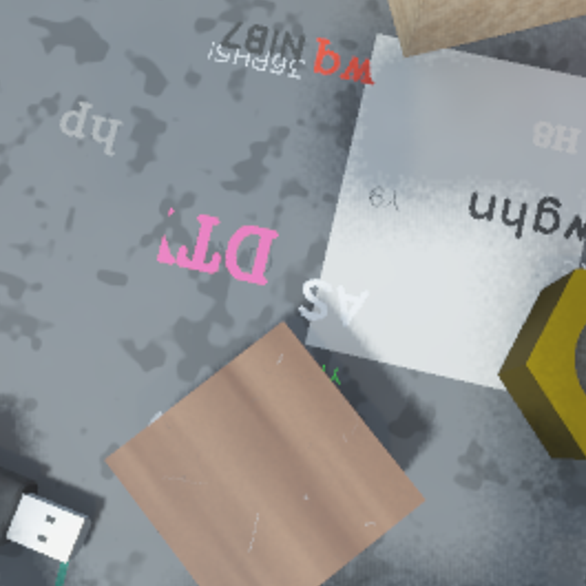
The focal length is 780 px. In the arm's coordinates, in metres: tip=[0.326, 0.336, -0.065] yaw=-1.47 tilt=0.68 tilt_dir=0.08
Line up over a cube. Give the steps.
Cube: pixel (264, 483)
Going straight down, the gripper lands at: (212, 537)
Offset right in the image ≈ 0.007 m
Offset up in the image ≈ 0.008 m
Image right, in the arm's axes = (cos(yaw), sin(yaw)) = (cos(-1.47), sin(-1.47)) = (0.101, -0.995)
Image up, in the arm's axes = (-sin(yaw), cos(yaw)) = (0.995, 0.101)
Move = offset right * image right + offset up * image up = 0.007 * (0.101, -0.995) + 0.008 * (0.995, 0.101) = (0.009, -0.006) m
New position = tip + move = (0.326, 0.336) + (0.009, -0.006) = (0.335, 0.330) m
Length of the move = sqrt(0.009^2 + (-0.006)^2) = 0.011 m
Lined up already (within 0.02 m)? 0.011 < 0.02, so yes
